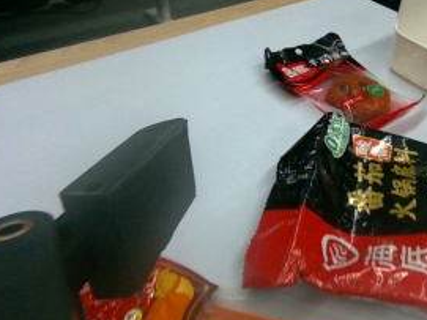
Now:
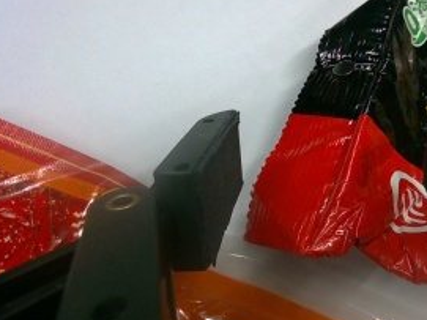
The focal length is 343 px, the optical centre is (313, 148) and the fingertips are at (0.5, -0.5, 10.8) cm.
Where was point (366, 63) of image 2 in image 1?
[305, 174]
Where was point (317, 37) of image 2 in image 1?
[276, 161]
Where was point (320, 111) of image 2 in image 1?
[280, 207]
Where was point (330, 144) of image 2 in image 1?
[285, 225]
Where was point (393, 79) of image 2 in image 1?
[321, 181]
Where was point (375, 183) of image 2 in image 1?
[311, 243]
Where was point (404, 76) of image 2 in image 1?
[328, 178]
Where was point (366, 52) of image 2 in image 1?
[304, 167]
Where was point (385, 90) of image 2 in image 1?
[315, 189]
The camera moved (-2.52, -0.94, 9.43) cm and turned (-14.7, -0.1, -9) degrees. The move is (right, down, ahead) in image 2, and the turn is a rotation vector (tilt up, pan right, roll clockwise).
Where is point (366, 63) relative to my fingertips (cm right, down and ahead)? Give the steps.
Match in image 1: (305, 174)
Lens distortion: small
Corrected for the turn = (305, 174) rotated by (14.7, 0.1, 9) degrees = (308, 84)
Parallax in x = 308 − 366 = -58 px
Pixels from centre = 308 − 313 = -5 px
Depth = (focal length × move right − pixels from centre × move ahead) ÷ parallax = (343 × (-2.52) − (-5) × 9.43) ÷ (-58) = (-864.36 − (-47.15)) ÷ (-58) = -817.21 ÷ (-58) = 14.1 cm
Right of the camera = (x − centre x) × depth ÷ focal length = (366 − 313) × 14.1 ÷ 343 = 2.2 cm
Down from the camera = (y − centre y) × depth ÷ focal length = (63 − 148) × 14.1 ÷ 343 = -3.5 cm
Offset = (right, down, depth) − fingertips = (2.2, -3.5, 14.1) − (0.5, -0.5, 10.8) = (1.7, -3.0, 3.3) cm
Would closing now pinch that exact spot? no
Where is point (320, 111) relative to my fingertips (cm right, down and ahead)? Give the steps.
Match in image 1: (280, 207)
Lens distortion: small
Corrected for the turn = (280, 207) rotated by (14.7, 0.1, 9) degrees = (279, 113)
Parallax in x = 279 − 320 = -41 px
Pixels from centre = 279 − 313 = -34 px
Depth = (focal length × move right − pixels from centre × move ahead) ÷ parallax = (343 × (-2.52) − (-34) × 9.43) ÷ (-41) = (-864.36 − (-320.62)) ÷ (-41) = -543.74 ÷ (-41) = 13.3 cm
Right of the camera = (x − centre x) × depth ÷ focal length = (320 − 313) × 13.3 ÷ 343 = 0.3 cm
Down from the camera = (y − centre y) × depth ÷ focal length = (111 − 148) × 13.3 ÷ 343 = -1.4 cm
Offset = (right, down, depth) − fingertips = (0.3, -1.4, 13.3) − (0.5, -0.5, 10.8) = (-0.2, -0.9, 2.5) cm
Would closing now pinch that exact spot? no
